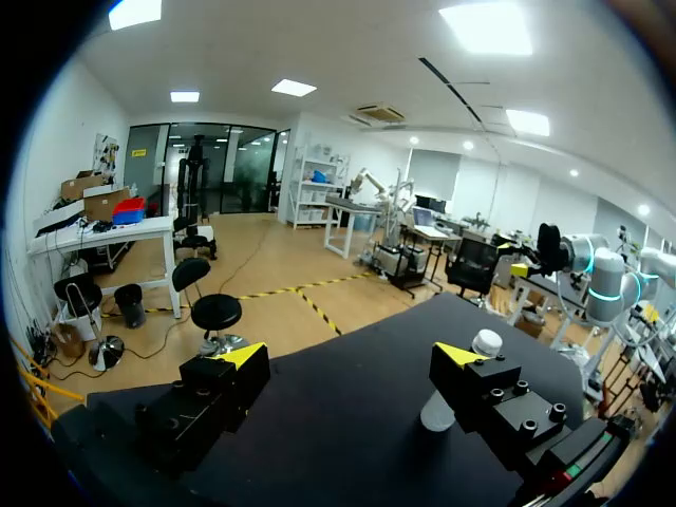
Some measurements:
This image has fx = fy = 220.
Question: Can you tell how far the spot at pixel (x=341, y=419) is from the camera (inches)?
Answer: 11.8 inches

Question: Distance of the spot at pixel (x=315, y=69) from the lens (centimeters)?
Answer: 184.7 centimeters

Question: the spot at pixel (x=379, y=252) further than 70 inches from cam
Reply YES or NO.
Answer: YES

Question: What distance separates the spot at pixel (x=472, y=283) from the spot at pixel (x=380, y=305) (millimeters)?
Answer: 921 millimeters

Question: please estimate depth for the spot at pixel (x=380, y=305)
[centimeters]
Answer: 216.6 centimeters

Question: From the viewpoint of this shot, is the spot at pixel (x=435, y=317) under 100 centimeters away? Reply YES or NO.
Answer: YES

